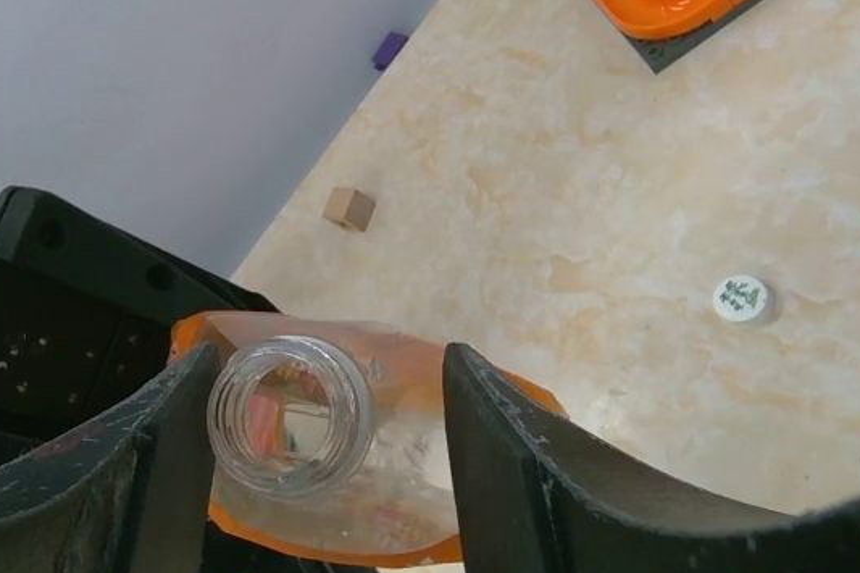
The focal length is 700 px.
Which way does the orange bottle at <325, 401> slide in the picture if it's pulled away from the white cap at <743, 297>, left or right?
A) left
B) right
A
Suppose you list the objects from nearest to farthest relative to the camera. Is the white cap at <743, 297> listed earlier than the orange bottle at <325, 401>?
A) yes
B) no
B
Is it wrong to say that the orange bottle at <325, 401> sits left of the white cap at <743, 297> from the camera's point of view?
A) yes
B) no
B
